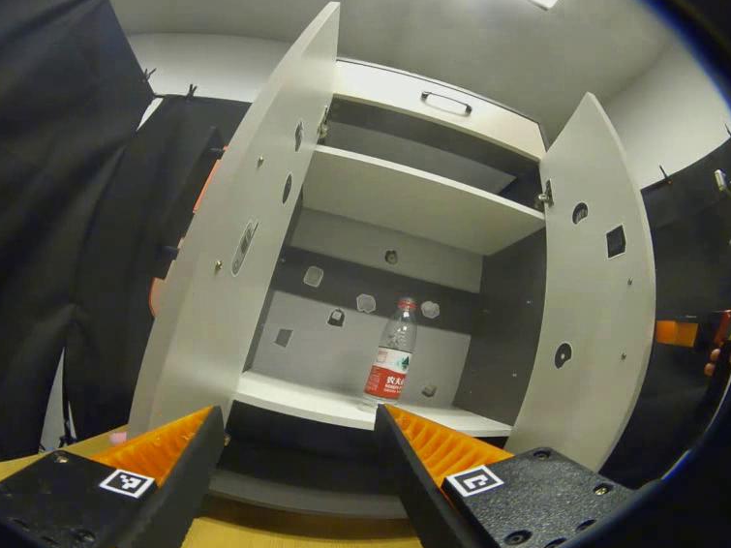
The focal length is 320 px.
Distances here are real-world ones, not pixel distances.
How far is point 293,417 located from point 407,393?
29.4cm

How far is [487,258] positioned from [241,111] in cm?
104.4

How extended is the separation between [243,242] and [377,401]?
1.289 feet

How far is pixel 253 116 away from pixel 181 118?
3.573 feet

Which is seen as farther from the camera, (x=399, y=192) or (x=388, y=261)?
(x=388, y=261)

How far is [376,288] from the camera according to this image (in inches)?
29.65

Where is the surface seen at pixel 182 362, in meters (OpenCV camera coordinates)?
(-0.121, 0.072, 0.177)

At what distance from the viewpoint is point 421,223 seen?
2.309 feet

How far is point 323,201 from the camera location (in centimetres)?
69.4

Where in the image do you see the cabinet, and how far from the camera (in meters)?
(423, 196), 0.584 meters

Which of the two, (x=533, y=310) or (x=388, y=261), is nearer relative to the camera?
(x=533, y=310)

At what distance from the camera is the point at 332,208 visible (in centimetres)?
72.0

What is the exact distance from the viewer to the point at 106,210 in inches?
28.08

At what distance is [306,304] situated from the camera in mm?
713

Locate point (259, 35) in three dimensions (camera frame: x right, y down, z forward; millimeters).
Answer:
(-521, -1614, 1233)

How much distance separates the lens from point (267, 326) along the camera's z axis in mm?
689

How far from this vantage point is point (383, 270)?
762 millimetres

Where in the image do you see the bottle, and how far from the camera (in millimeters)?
[390,359], 505 millimeters

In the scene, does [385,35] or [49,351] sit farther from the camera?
[385,35]
